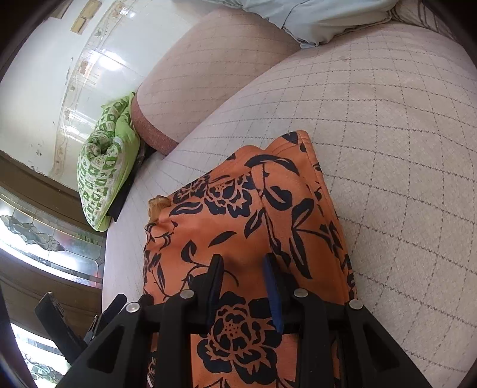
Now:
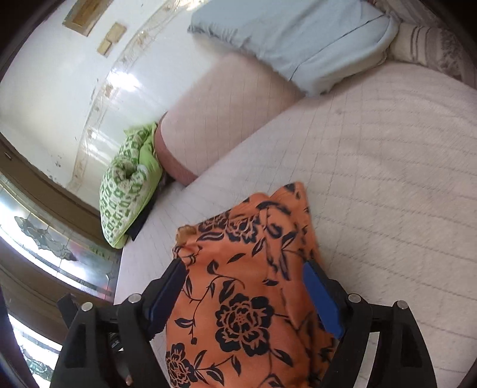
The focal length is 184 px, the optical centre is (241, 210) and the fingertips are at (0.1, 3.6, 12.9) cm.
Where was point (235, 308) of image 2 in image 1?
[223, 314]
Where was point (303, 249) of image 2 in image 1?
[325, 226]
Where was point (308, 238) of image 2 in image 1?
[324, 206]
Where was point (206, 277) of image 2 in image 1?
[181, 266]
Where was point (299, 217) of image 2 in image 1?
[308, 175]
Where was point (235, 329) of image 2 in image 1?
[224, 345]
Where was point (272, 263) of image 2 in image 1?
[279, 249]
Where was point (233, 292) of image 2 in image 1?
[221, 290]
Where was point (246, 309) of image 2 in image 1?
[242, 317]
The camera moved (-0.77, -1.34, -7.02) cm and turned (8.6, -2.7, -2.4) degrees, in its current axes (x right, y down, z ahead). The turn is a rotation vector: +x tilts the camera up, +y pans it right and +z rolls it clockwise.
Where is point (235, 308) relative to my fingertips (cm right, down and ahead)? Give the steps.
In image 1: (223, 314)
Lens distortion: significant, but it mostly cancels in the depth
Corrected for the turn = (223, 314) rotated by (-8.6, 2.7, 2.4) degrees = (225, 353)
Disparity in y = 353 − 308 = 45 px
Pixels from centre = 353 − 210 = 143 px
Depth = (focal length × move down − pixels from centre × move ahead) ÷ disparity = (184 × (-1.34) − 143 × (-7.02)) ÷ 45 = (-246.56 − (-1003.86)) ÷ 45 = 757.3 ÷ 45 = 16.8 cm
Right of the camera ≈ -0.6 cm
Down from the camera ≈ 10.1 cm
From the fingertips = (right, down, depth) − fingertips = (-0.6, 10.1, 16.8) − (0.1, 3.6, 12.9) = (-0.7, 6.5, 3.9) cm
Would the fingertips close on that exact spot? no
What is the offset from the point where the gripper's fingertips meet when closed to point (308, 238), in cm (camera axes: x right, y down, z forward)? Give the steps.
In image 1: (324, 206)
Lens distortion: small
Corrected for the turn = (324, 206) rotated by (-8.6, 2.7, 2.4) degrees = (335, 238)
Disparity in x = 335 − 308 = 27 px
Pixels from centre = 335 − 241 = 94 px
Depth = (focal length × move right − pixels from centre × move ahead) ÷ disparity = (184 × (-0.77) − 94 × (-7.02)) ÷ 27 = (-141.68 − (-659.88)) ÷ 27 = 518.2 ÷ 27 = 19.2 cm
Right of the camera ≈ 7.4 cm
Down from the camera ≈ 3.1 cm
From the fingertips = (right, down, depth) − fingertips = (7.4, 3.1, 19.2) − (0.1, 3.6, 12.9) = (7.3, -0.5, 6.3) cm
Would the fingertips close on that exact spot? no
